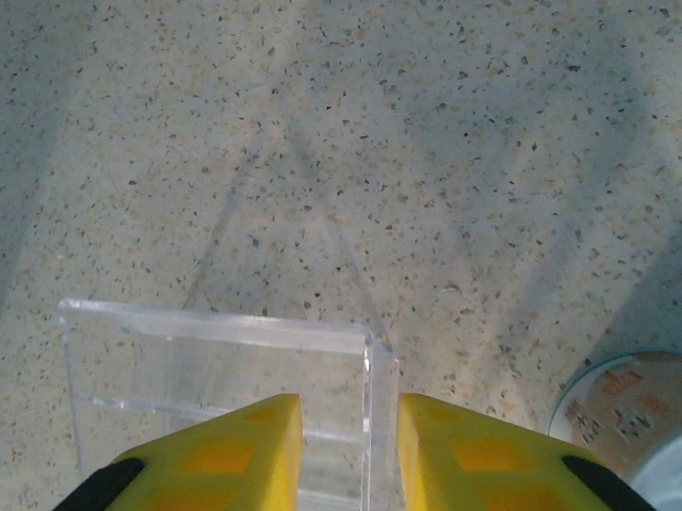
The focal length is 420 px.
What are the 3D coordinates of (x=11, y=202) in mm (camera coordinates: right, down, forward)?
(-175, -30, 217)

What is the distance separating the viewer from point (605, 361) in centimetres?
15.2

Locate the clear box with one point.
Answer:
[213, 357]

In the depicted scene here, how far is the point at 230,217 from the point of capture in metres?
0.189

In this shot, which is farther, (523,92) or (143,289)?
(143,289)

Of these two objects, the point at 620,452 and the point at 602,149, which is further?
the point at 602,149

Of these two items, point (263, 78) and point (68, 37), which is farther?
point (68, 37)

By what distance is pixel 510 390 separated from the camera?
0.162m

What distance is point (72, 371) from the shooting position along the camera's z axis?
20.7 centimetres

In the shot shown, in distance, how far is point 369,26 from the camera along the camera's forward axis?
0.175 metres

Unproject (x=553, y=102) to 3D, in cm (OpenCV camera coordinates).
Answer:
(8.1, -6.1, 15.9)

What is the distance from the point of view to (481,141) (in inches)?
6.50

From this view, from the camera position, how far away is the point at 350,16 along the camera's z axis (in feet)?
0.581

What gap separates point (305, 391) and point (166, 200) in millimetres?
109

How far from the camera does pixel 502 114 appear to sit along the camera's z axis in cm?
16.3

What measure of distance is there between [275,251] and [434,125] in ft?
0.280

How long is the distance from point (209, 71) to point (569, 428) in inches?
8.14

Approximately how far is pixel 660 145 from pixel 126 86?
232 millimetres
